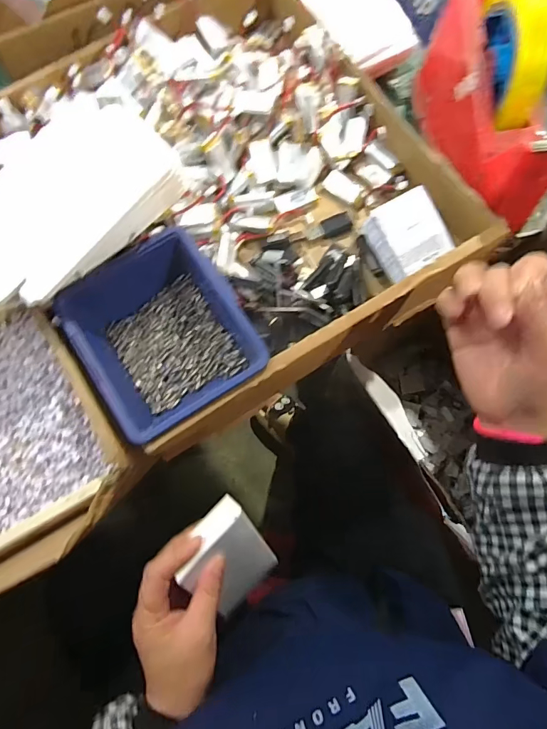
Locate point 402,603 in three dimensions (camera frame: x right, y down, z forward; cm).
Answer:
(12.9, 23.9, 42.5)

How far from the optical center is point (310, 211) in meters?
0.426

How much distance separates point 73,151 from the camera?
0.369 metres

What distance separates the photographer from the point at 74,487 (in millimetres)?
351

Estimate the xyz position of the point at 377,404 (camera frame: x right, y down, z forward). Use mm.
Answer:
(180, 69, 753)

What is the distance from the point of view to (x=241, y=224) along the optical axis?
1.359ft

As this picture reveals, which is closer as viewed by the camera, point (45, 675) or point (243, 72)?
point (243, 72)

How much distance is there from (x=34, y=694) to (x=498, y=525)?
0.663 meters

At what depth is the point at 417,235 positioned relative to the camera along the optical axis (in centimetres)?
38.8

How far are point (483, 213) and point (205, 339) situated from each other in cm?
25.8

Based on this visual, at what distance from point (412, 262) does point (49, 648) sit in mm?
719

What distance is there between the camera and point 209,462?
108.9cm

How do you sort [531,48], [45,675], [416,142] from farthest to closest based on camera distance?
[45,675], [416,142], [531,48]

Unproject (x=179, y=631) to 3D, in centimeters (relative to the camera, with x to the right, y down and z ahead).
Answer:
(-6.8, 19.3, 30.4)

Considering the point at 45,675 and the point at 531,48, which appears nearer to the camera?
the point at 531,48

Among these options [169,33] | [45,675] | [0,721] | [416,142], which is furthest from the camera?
[45,675]

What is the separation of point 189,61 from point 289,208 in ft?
0.559

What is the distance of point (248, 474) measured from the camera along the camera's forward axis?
1095 mm

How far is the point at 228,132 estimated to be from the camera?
412 millimetres

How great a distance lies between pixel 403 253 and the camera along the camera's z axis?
1.261 feet

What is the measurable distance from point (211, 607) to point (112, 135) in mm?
392

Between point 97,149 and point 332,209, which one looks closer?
point 97,149

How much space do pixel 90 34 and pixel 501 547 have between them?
62.3 centimetres
